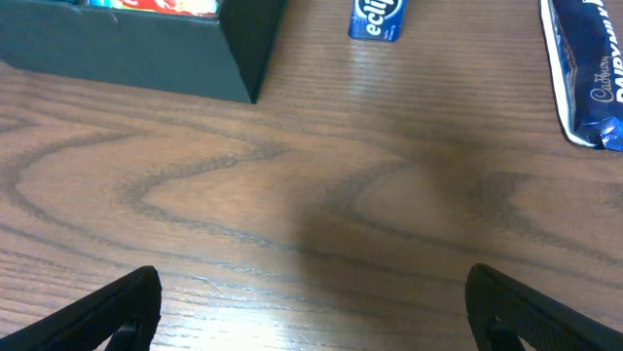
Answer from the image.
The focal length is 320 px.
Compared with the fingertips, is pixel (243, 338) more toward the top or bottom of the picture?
bottom

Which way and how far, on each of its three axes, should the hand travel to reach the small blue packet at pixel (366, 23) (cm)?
right 4.1, up 7.6, forward 18.4

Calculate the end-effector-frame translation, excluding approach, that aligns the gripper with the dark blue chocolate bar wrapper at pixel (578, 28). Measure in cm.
right 18.3, up 7.3

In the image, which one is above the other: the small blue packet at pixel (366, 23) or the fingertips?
the small blue packet at pixel (366, 23)

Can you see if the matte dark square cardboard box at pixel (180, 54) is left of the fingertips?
yep

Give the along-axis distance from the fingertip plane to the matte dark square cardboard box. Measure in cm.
13.1

